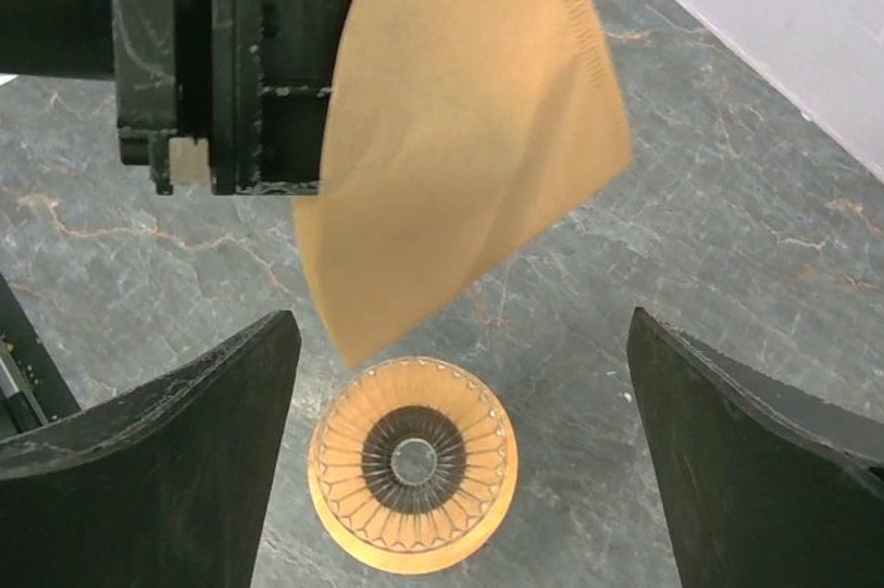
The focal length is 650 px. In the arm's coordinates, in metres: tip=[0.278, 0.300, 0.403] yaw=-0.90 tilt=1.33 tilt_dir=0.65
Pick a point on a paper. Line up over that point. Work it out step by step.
Paper: pixel (475, 136)
Where the gripper would land: (439, 463)
Error right in the image: about 0.004 m
Error up in the image: about 0.055 m
Image right, in the arm's axes = (cos(yaw), sin(yaw)) = (cos(-0.90), sin(-0.90)) = (0.622, -0.783)
Image up, in the arm's axes = (-sin(yaw), cos(yaw)) = (0.783, 0.622)
Move = error right * image right + error up * image up = 0.004 * (0.622, -0.783) + 0.055 * (0.783, 0.622) = (0.046, 0.031) m
New position = tip + move = (0.278, 0.300) + (0.046, 0.031) = (0.324, 0.331) m
Distance to move = sqrt(0.046^2 + 0.031^2) = 0.055 m
Lined up before the move (within 0.02 m)? 0.055 >= 0.02, so no
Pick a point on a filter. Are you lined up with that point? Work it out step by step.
Filter: pixel (414, 443)
Where the gripper would land: (439, 463)
Error right in the image: about -0.015 m
Error up in the image: about 0.012 m
Image right, in the arm's axes = (cos(yaw), sin(yaw)) = (cos(-0.90), sin(-0.90)) = (0.622, -0.783)
Image up, in the arm's axes = (-sin(yaw), cos(yaw)) = (0.783, 0.622)
Move = error right * image right + error up * image up = -0.015 * (0.622, -0.783) + 0.012 * (0.783, 0.622) = (0.000, 0.019) m
New position = tip + move = (0.278, 0.300) + (0.000, 0.019) = (0.278, 0.319) m
Distance to move = sqrt(0.000^2 + 0.019^2) = 0.019 m
Lined up (within 0.02 m)? 0.019 < 0.02, so yes
